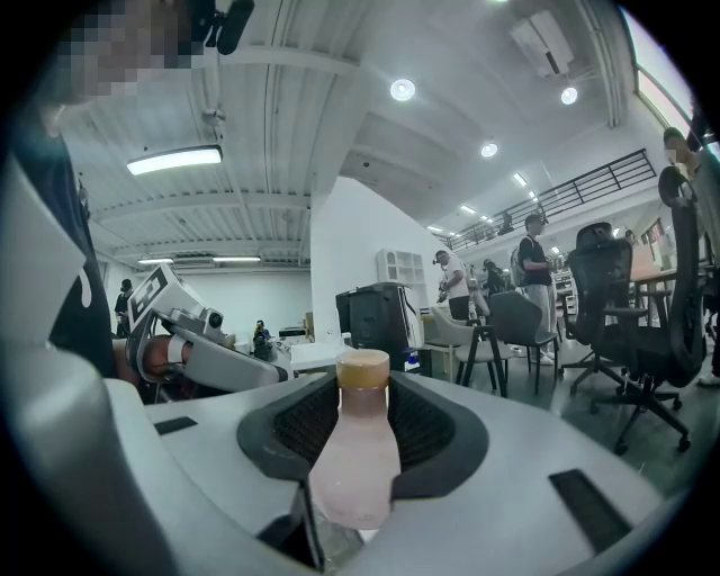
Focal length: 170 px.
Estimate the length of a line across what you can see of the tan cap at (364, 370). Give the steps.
Physical span: about 3.2 cm
Edges: (336, 370), (388, 370)
Span in the image = 388 - 336 = 52 px
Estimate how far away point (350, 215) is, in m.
3.111
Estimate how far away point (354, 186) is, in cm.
331.9
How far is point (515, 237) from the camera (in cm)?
406.7
